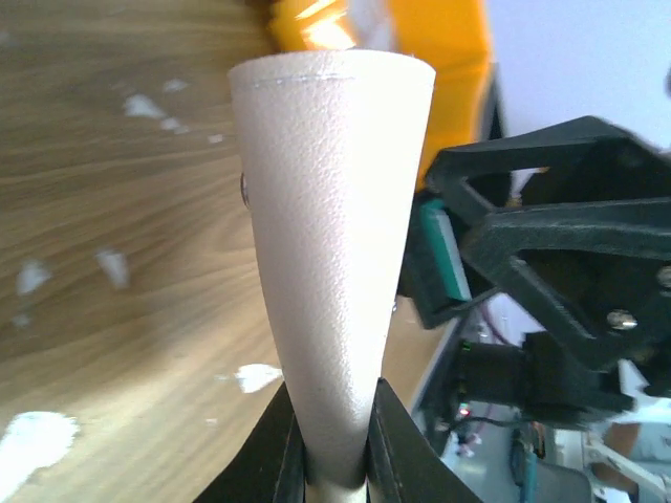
Work out whether the spot at (381,280) or the spot at (114,235) is the more distant one.
spot at (114,235)

Distance, the spot at (45,242) to the spot at (381,280) (cm)?
11.0

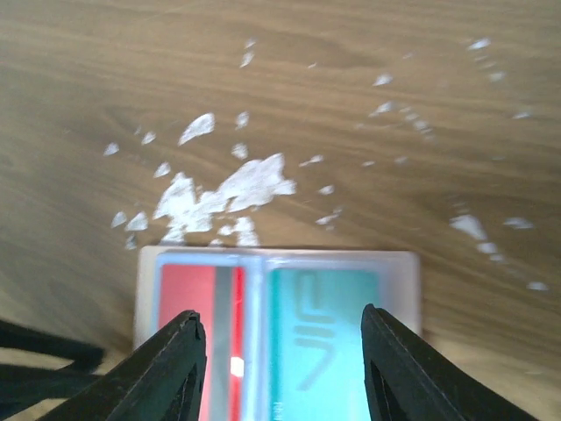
Work out whether the spot at (100,400) or the spot at (504,337) is the more distant one.
spot at (504,337)

Distance, the spot at (224,115) to the spot at (544,93) (cm)?
16.2

